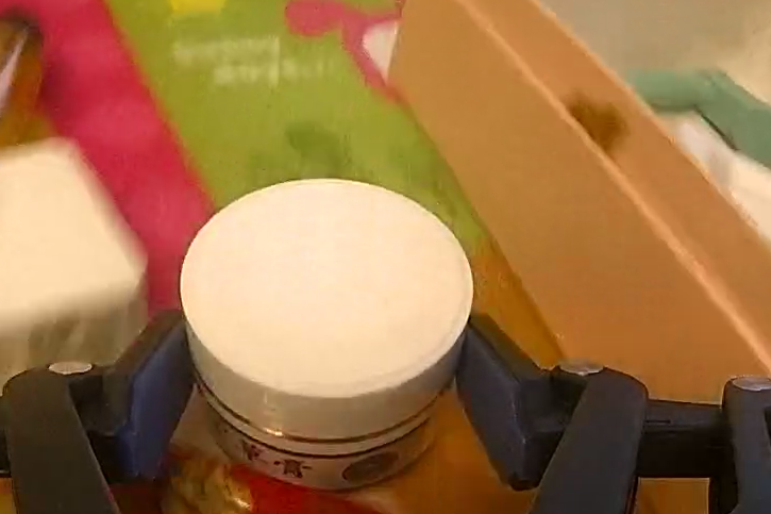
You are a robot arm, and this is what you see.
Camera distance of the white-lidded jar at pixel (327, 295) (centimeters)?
Close to 12.9 cm.
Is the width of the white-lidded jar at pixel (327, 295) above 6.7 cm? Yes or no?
No
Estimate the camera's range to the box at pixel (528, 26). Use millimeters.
Approximately 206 mm.
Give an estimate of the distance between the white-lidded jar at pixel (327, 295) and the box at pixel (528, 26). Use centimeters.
approx 10.9 cm
